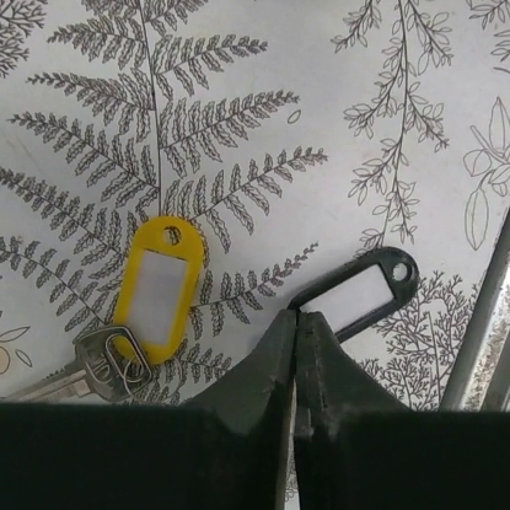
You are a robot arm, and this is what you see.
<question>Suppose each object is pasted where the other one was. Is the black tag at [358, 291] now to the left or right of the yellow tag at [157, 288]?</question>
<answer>left</answer>
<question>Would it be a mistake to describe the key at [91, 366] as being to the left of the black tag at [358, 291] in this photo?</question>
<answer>no</answer>
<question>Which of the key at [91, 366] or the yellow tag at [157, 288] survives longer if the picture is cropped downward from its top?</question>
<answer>the key</answer>
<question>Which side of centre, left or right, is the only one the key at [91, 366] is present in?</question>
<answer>left</answer>
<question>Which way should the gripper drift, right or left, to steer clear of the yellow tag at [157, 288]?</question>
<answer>right</answer>
